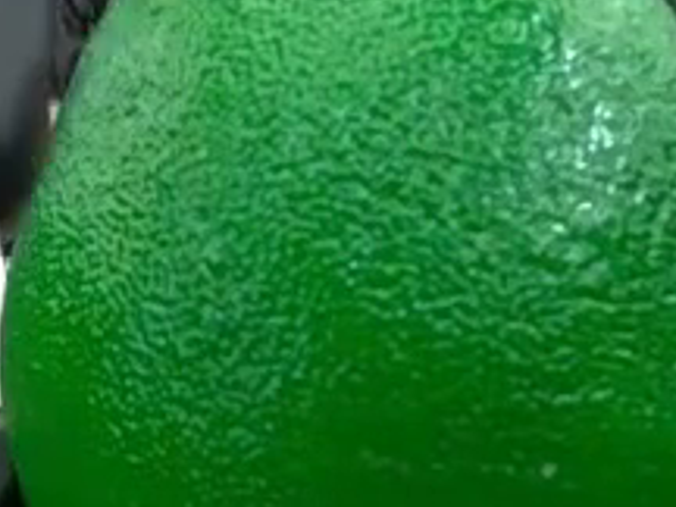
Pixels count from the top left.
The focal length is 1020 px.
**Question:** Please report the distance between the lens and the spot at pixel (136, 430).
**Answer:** Roughly 2.9 inches.

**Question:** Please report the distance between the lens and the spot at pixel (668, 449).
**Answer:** Roughly 3.0 inches.

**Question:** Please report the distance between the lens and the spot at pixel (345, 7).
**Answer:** Roughly 2.8 inches.

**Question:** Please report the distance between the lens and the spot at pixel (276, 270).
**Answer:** Roughly 2.8 inches.

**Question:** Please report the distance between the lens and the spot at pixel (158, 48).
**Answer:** Roughly 3.0 inches.

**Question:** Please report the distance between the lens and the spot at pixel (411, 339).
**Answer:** Roughly 2.8 inches.

